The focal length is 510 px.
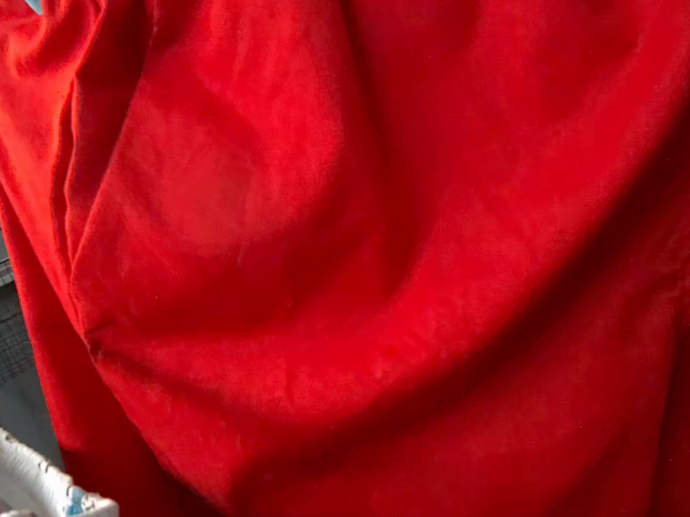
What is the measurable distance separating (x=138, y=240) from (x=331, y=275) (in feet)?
0.28

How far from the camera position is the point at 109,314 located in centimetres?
21.9

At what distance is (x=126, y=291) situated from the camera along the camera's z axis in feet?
0.71

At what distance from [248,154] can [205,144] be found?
0.063 feet

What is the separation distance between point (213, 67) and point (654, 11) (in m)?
0.15

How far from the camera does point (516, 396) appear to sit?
0.782 feet

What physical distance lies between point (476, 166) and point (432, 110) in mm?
26

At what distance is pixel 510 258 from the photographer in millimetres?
217

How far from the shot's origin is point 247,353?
235mm

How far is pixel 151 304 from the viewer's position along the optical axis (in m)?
0.22

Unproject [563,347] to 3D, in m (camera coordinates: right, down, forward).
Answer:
(0.083, 0.035, 0.232)

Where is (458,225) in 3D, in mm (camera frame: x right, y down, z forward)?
(41, -11, 224)

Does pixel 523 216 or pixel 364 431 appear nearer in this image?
pixel 523 216

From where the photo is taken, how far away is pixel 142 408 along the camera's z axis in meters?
0.24

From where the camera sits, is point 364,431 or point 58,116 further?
point 364,431

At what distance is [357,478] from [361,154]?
0.476ft

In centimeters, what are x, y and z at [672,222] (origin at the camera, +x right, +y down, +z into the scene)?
(11.2, -0.9, 22.6)

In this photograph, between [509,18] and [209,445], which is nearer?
[509,18]

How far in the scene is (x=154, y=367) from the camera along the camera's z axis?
232 millimetres

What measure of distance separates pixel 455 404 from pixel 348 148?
113 mm

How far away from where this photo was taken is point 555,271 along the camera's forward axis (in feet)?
0.70
